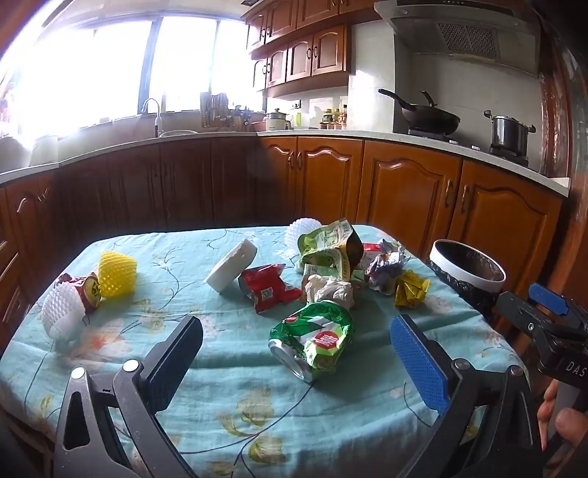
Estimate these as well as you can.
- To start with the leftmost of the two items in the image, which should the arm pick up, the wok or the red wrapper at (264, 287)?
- the red wrapper
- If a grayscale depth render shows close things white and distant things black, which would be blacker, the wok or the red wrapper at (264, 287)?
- the wok
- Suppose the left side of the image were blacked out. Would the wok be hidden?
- no
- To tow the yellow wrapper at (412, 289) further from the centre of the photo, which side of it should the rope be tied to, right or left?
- right
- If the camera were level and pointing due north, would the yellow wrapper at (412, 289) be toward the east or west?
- east
